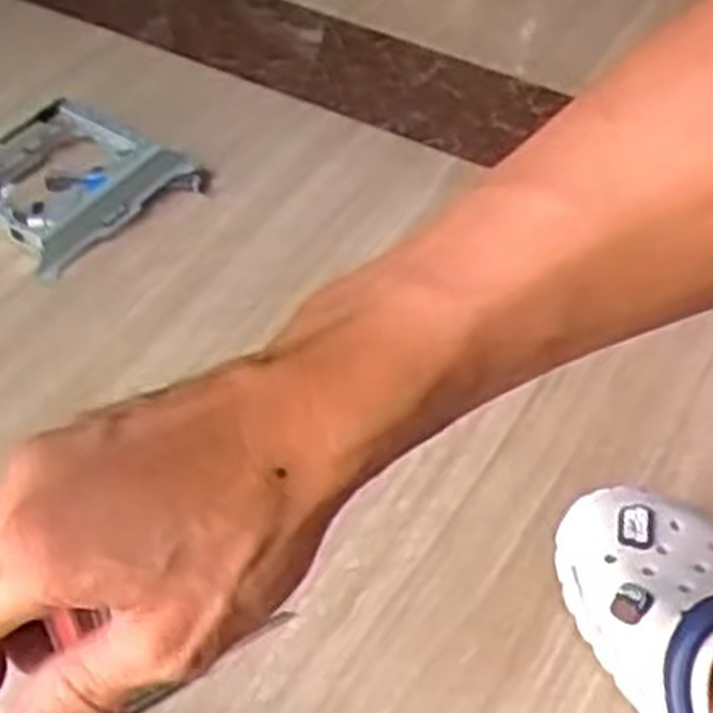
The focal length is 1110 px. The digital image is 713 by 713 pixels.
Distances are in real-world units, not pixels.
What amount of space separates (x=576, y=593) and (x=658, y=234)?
0.45 metres

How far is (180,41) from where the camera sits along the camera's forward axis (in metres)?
1.08

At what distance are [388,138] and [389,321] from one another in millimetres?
740

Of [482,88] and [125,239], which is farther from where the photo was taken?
[482,88]

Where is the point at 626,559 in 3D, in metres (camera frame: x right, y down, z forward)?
(0.158, 0.119, 0.642)

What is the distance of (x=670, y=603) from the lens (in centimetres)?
60.8

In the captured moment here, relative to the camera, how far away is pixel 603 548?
65.2cm

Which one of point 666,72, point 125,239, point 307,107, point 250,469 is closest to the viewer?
point 666,72

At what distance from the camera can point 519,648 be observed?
669 mm

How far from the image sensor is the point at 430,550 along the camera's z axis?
0.70m

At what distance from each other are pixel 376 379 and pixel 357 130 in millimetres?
755

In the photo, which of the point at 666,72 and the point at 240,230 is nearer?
the point at 666,72

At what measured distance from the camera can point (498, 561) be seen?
0.70 metres

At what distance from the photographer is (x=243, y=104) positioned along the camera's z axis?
107.0cm

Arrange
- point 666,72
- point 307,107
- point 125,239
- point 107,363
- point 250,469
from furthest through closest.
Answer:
point 307,107 > point 125,239 > point 107,363 > point 250,469 > point 666,72

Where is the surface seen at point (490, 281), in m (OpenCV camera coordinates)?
(0.033, -0.019, 0.275)

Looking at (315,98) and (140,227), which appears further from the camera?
(315,98)

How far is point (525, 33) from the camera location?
56.34 inches

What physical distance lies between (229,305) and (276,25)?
1.172 ft

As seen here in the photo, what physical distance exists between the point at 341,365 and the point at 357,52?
0.85 meters

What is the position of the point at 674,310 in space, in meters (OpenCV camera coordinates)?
(0.082, -0.012, 0.285)

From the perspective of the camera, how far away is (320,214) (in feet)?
3.11

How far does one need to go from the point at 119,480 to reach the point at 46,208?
0.63 metres
